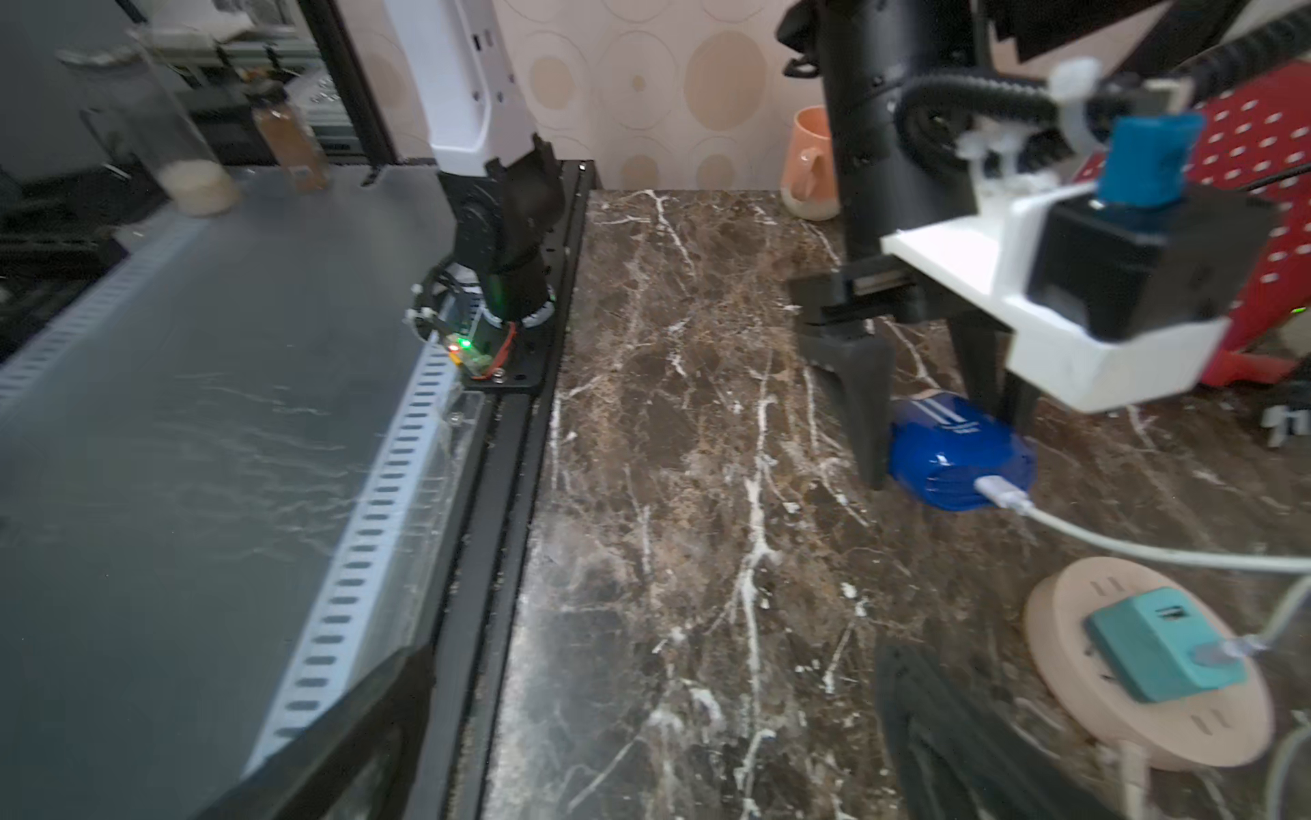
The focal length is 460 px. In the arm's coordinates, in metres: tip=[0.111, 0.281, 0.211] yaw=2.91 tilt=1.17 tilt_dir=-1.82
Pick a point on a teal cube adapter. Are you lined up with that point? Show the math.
Teal cube adapter: pixel (1149, 633)
Where the gripper would land if lowered vertically: (638, 765)
Error right in the image ≈ 0.246 m
Error up in the image ≈ 0.045 m
Image right, in the arm's axes = (cos(yaw), sin(yaw)) = (cos(2.91), sin(2.91)) = (-0.973, 0.230)
Image up, in the arm's axes = (-sin(yaw), cos(yaw)) = (-0.230, -0.973)
Move = error right × image right + error up × image up = 0.246 × (-0.973, 0.230) + 0.045 × (-0.230, -0.973) = (-0.250, 0.013) m
Target = tip + move = (0.111, 0.281) + (-0.250, 0.013) = (-0.139, 0.294) m
Length of the move = √((-0.250)² + 0.013²) = 0.250 m
Lined up (within 0.02 m)? 0.250 ≥ 0.02, so no
